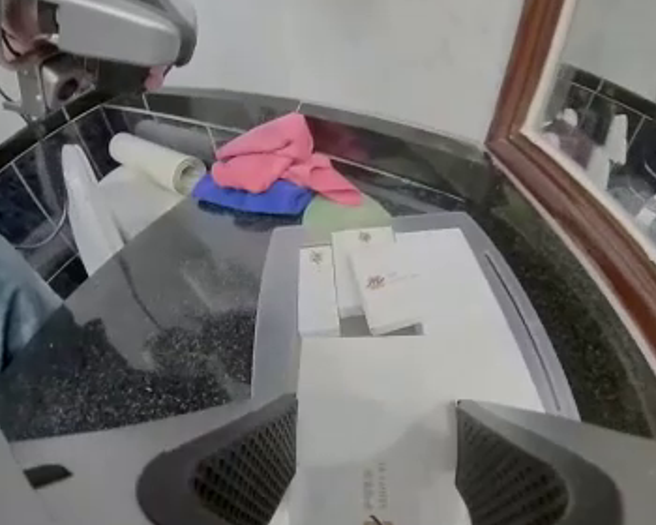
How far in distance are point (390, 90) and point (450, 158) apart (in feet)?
0.299

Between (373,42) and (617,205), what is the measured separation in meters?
0.245

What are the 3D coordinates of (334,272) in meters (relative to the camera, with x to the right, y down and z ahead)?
(0.005, 0.008, 0.207)

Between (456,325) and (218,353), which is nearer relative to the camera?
(456,325)

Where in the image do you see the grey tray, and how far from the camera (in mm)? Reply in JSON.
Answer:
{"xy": [268, 332], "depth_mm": 186}

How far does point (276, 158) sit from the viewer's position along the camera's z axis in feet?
1.081

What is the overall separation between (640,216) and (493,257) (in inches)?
4.59

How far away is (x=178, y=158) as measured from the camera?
0.548 metres

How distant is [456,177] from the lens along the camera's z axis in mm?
265

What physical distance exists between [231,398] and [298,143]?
10.60 inches

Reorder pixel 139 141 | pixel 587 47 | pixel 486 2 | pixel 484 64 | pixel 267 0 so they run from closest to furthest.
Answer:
pixel 587 47 < pixel 486 2 < pixel 484 64 < pixel 267 0 < pixel 139 141

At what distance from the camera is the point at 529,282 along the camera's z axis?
0.192 m

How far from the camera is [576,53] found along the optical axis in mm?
111

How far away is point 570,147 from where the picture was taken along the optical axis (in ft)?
0.451

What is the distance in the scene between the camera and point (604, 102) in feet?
0.338

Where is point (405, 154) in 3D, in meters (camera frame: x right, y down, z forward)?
(0.082, -0.117, 0.284)

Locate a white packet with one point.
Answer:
[364, 492]

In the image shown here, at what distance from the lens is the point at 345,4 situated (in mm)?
210
